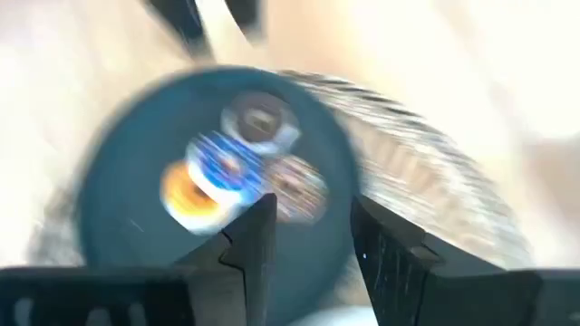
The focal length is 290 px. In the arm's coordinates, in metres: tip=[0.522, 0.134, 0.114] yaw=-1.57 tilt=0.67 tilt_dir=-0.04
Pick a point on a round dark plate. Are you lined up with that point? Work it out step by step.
Round dark plate: pixel (131, 234)
Going straight down, the gripper lands at: (300, 231)
Offset right in the image: about -0.109 m
Offset up in the image: about -0.004 m
Image right, in the arm's axes = (cos(yaw), sin(yaw)) = (cos(-1.57), sin(-1.57)) = (0.001, -1.000)
Image up, in the arm's axes = (-sin(yaw), cos(yaw)) = (1.000, 0.001)
Move = offset right * image right + offset up * image up = -0.109 * (0.001, -1.000) + (-0.004) * (1.000, 0.001) = (-0.004, 0.109) m
Target = tip + move = (0.522, 0.134) + (-0.004, 0.109) = (0.518, 0.243) m
Length of the move = sqrt((-0.004)^2 + 0.109^2) = 0.109 m
Lined up (within 0.02 m)? 0.109 >= 0.02, so no
